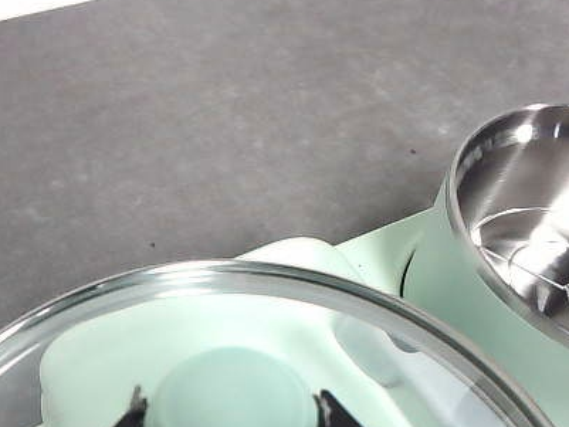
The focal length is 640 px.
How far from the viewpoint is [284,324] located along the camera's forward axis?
18.7cm

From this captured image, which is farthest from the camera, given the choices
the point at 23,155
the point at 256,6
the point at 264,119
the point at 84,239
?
the point at 256,6

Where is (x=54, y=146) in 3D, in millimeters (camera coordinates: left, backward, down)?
(173, -478, -50)

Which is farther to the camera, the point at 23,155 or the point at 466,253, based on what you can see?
the point at 23,155

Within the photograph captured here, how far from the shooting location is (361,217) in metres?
0.468

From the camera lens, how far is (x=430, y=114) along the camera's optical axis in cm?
55.4

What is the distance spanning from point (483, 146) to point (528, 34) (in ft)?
1.213

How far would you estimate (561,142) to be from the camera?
1.162ft

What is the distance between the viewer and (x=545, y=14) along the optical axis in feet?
2.195

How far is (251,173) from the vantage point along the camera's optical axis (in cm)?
48.5

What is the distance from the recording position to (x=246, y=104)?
535 mm

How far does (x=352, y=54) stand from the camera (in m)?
0.595

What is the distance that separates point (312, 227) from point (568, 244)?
0.162 meters

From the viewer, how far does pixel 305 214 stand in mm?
465

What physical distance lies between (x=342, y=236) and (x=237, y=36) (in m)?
0.240

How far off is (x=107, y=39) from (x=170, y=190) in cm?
18.9

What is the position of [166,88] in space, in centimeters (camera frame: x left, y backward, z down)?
(9.8, -53.7, -10.3)

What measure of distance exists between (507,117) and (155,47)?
341mm

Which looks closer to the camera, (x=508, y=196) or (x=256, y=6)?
(x=508, y=196)

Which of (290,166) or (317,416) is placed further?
(290,166)

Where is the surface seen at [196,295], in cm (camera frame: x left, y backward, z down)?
(2.5, -18.0, 2.3)

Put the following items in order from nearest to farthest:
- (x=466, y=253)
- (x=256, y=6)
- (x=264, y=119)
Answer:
(x=466, y=253) → (x=264, y=119) → (x=256, y=6)

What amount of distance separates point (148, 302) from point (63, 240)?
0.885 feet
